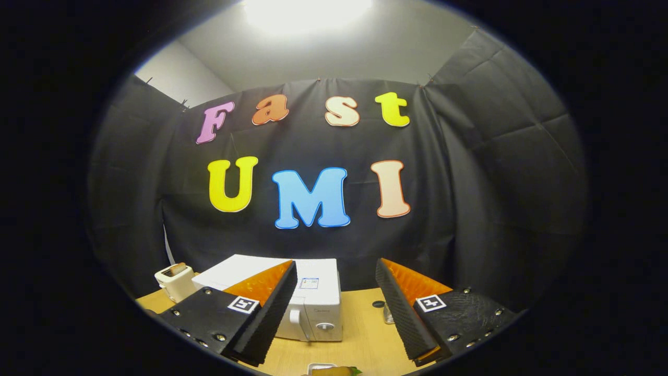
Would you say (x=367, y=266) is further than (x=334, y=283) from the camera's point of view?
Yes

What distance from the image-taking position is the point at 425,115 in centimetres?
77.4

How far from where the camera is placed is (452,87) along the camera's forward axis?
572 mm

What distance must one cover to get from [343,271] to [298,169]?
1.892 feet

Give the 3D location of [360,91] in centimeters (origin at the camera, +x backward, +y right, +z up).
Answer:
(-82.6, 12.8, 70.1)

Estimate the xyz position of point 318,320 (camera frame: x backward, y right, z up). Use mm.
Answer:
(-280, -47, -322)

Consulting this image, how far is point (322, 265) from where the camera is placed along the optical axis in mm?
517

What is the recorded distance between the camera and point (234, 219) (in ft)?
2.370

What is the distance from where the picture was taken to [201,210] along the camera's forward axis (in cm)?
71.6

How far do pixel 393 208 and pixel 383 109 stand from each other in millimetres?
612

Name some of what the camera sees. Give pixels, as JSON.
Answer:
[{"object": "table", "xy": [365, 334]}, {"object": "knob", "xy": [324, 327]}]

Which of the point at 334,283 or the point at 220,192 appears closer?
the point at 334,283

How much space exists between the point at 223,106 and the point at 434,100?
1.334 m

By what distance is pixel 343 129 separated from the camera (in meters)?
0.787

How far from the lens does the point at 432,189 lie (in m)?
0.725

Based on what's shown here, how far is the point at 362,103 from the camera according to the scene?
81.2 centimetres

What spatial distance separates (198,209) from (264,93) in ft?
2.907
